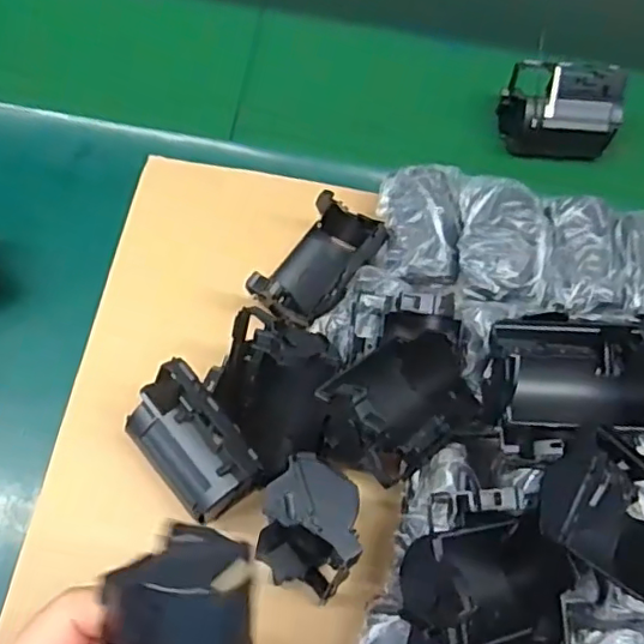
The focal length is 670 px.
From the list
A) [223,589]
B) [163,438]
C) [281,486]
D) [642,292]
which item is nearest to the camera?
[223,589]

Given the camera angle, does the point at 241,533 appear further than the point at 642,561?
Yes

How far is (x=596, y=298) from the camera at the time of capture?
1.157 feet

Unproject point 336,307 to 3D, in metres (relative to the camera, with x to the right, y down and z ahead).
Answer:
(0.007, -0.006, 0.346)

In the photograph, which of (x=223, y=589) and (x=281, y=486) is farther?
(x=281, y=486)

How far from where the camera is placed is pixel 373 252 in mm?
363

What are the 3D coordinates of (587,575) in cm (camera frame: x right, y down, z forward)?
(12.2, 11.7, 30.0)

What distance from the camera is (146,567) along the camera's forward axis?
0.219 meters

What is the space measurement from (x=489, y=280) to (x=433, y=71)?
0.775 ft

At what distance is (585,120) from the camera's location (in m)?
0.435

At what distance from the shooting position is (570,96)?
0.433 meters

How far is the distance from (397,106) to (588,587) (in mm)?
381

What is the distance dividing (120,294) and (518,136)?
0.891ft

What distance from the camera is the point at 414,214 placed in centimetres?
36.8

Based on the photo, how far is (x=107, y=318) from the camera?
38.1 cm

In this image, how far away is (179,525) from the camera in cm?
24.3

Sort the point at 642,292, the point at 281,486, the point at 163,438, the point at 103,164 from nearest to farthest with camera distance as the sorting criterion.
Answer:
the point at 281,486
the point at 163,438
the point at 642,292
the point at 103,164

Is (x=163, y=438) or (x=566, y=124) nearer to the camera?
(x=163, y=438)

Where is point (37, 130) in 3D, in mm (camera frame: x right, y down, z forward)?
(-177, -118, 424)

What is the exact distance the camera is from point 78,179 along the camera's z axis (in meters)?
0.416

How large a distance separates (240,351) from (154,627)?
14.6 centimetres

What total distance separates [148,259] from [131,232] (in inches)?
0.74

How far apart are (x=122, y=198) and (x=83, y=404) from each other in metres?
0.130
